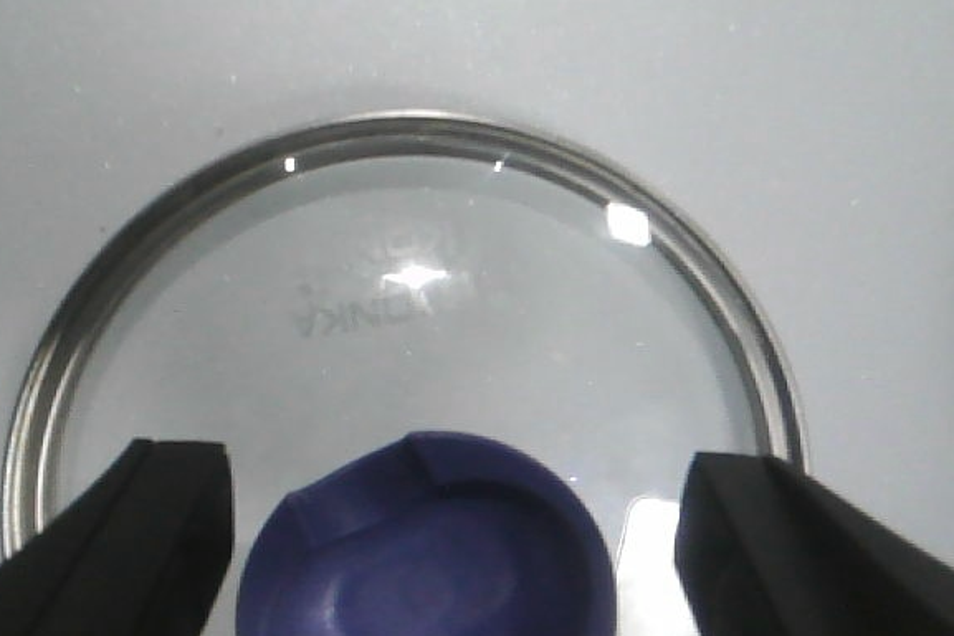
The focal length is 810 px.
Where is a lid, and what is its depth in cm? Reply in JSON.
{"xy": [361, 283], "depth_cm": 18.3}
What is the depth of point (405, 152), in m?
0.181
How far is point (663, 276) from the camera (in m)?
0.186
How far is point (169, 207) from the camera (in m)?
0.178
